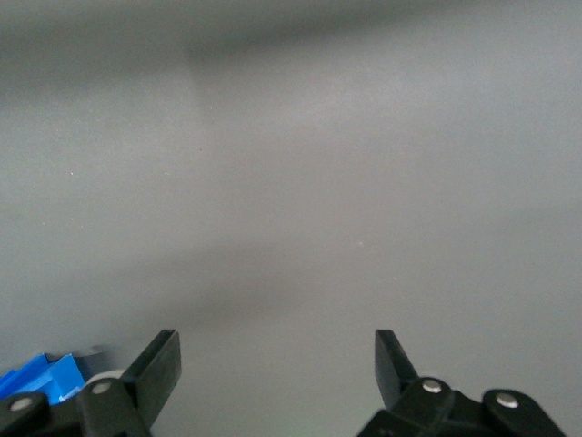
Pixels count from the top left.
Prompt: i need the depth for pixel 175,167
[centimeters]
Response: Depth: 52.8 cm.

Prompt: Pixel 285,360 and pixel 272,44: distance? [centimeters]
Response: roughly 50.8 cm

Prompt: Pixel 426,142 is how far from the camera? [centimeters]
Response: Looks like 53.9 cm.

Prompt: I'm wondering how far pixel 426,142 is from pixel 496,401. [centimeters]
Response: Just about 49.6 cm.

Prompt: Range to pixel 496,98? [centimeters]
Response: I'd estimate 53.0 cm.

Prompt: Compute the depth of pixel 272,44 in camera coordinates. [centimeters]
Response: Somewhere near 49.7 cm.

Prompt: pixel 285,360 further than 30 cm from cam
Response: yes

